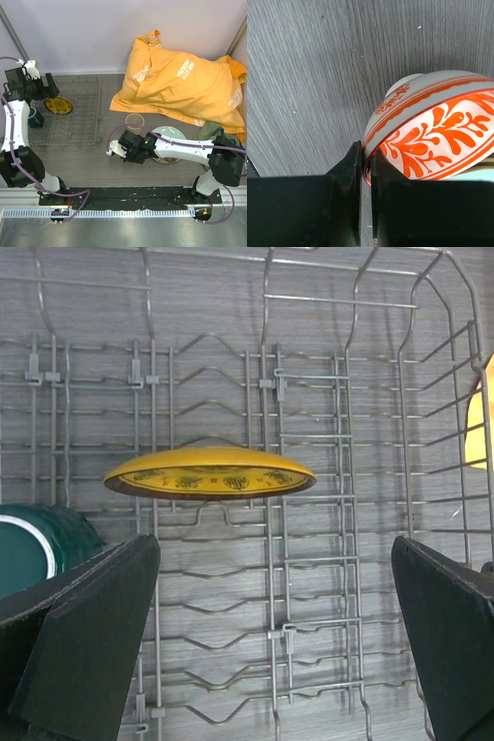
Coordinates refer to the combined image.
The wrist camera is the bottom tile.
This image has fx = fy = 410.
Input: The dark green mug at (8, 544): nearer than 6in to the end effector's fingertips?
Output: no
